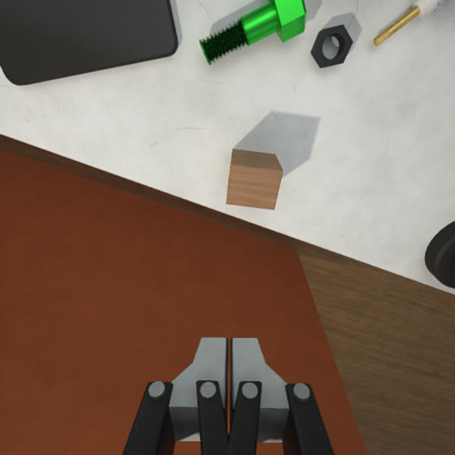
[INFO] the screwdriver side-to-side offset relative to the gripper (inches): right by 5.4
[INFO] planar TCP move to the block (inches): right by 0.7 / up by 0.7
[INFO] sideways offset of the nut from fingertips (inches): right by 3.5
